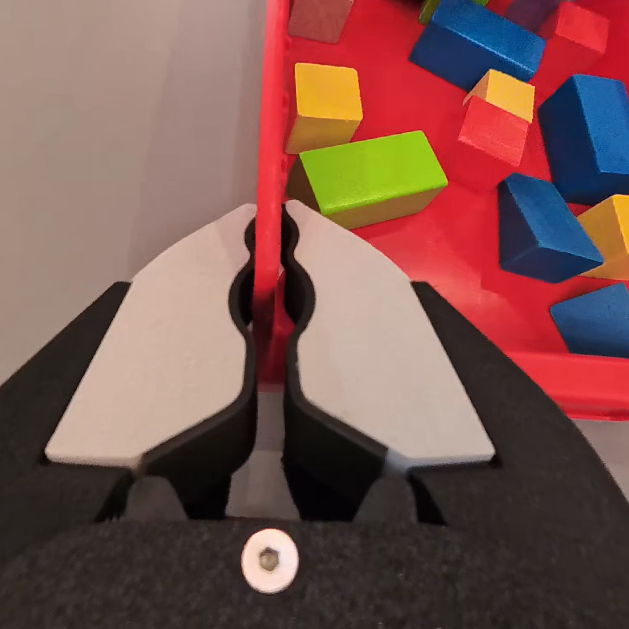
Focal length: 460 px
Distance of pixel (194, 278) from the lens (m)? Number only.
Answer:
0.094
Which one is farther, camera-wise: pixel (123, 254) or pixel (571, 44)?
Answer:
pixel (571, 44)
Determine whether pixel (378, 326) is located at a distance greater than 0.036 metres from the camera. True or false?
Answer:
true
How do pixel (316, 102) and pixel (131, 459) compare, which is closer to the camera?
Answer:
pixel (131, 459)
